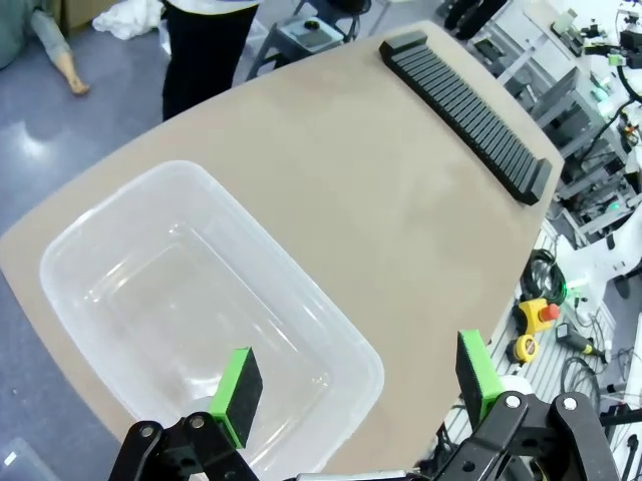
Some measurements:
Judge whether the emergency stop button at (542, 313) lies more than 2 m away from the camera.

no

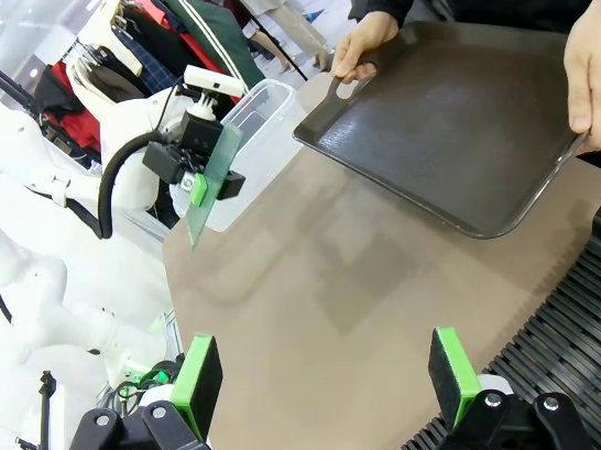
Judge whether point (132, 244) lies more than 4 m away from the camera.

no

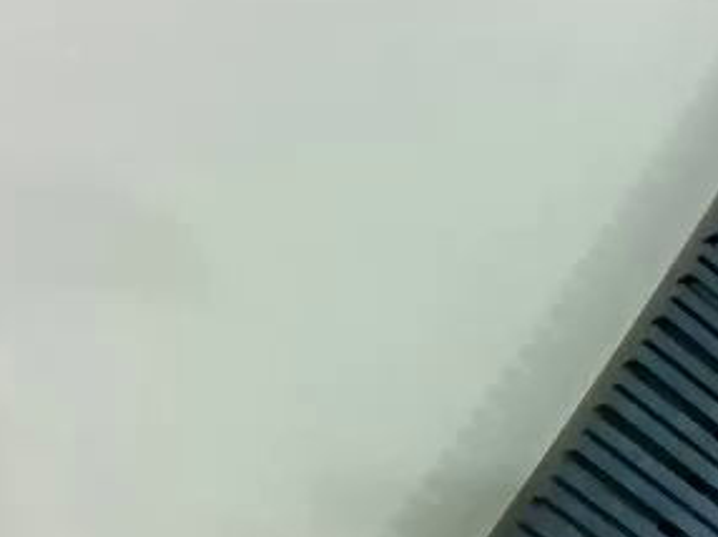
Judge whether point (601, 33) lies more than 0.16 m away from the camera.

yes

